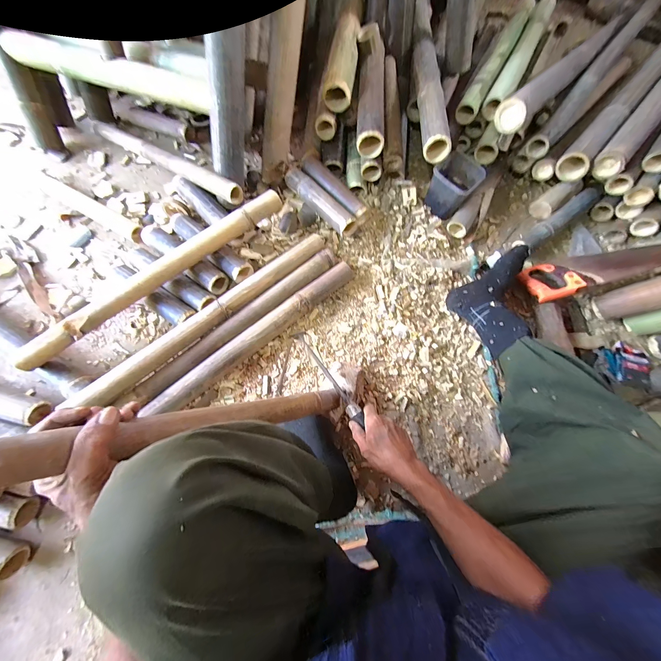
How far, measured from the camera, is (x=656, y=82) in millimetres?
789

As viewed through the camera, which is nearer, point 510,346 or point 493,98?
point 510,346

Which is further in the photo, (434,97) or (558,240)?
(558,240)

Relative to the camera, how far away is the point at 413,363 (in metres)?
0.663

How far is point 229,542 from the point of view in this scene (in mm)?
188

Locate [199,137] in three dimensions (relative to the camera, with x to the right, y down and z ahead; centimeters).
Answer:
(-43.2, -63.6, 91.7)

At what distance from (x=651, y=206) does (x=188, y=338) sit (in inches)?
47.74

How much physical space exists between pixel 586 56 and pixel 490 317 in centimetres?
99.6

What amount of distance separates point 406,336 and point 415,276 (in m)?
0.175

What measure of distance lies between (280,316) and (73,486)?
1.467ft

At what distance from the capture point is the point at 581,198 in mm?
777

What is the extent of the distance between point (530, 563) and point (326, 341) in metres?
0.507

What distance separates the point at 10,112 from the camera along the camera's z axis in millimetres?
936

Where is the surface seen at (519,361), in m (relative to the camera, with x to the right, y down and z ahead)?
(0.359, 0.058, 0.526)

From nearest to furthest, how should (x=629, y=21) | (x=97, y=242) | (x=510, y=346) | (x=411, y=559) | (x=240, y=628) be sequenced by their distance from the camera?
(x=240, y=628)
(x=411, y=559)
(x=510, y=346)
(x=97, y=242)
(x=629, y=21)

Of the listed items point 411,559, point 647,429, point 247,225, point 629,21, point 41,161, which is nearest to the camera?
point 411,559

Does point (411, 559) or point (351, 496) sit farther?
point (351, 496)

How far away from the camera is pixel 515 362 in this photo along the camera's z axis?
0.533 meters

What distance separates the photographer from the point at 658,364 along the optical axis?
67.7 centimetres

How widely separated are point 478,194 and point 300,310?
23.95 inches

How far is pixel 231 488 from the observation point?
19.4cm

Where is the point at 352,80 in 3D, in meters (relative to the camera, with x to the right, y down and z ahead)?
(0.055, -0.641, 0.711)

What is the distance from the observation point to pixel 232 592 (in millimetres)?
192
